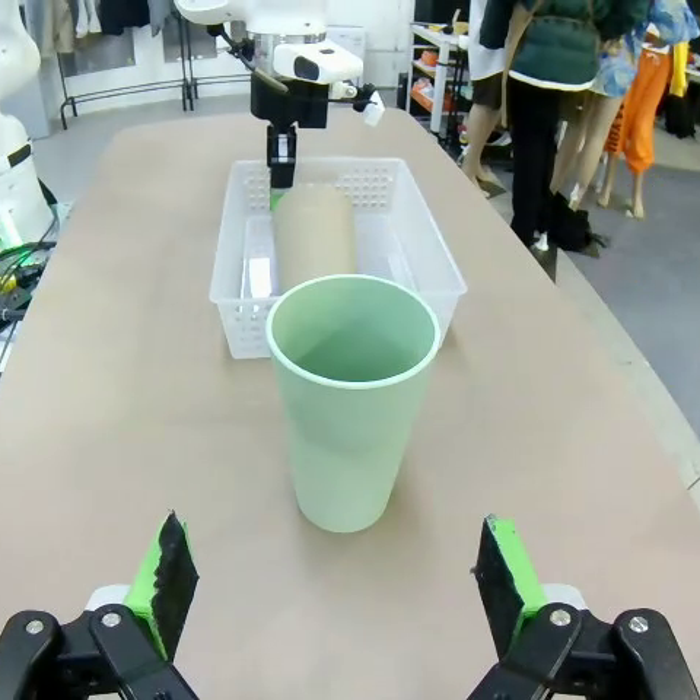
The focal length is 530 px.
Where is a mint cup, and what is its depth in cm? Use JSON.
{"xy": [352, 339], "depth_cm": 30.9}
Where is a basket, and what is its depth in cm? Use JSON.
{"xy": [404, 251], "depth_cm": 58.5}
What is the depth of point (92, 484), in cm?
37.0
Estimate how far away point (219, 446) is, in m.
0.400
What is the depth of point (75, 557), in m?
0.327
